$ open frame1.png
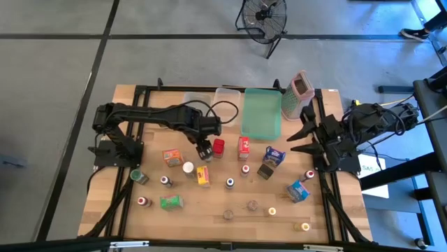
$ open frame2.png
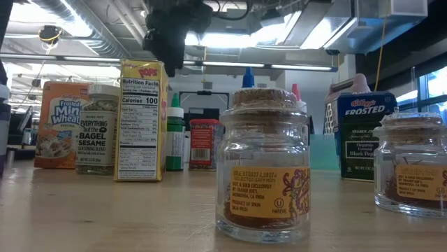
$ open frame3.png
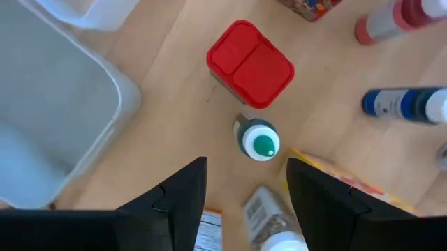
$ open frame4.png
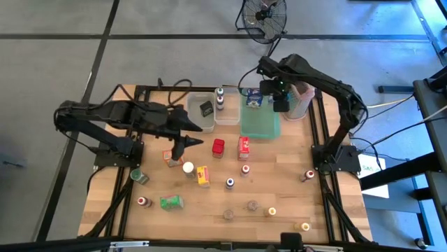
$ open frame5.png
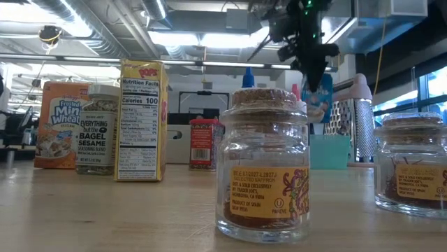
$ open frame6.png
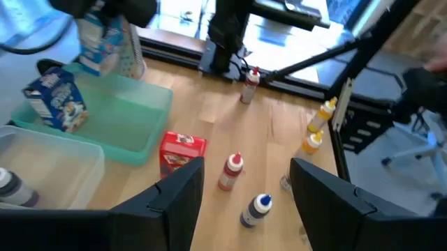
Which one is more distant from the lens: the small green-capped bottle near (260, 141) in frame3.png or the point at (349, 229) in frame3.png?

The small green-capped bottle near (260, 141) in frame3.png

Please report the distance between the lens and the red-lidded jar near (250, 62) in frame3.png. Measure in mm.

179 mm

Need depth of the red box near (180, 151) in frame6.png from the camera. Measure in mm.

370 mm

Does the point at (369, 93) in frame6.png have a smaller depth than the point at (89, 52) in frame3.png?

No

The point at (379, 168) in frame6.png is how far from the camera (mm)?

1708 mm

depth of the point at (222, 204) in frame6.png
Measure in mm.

456 mm

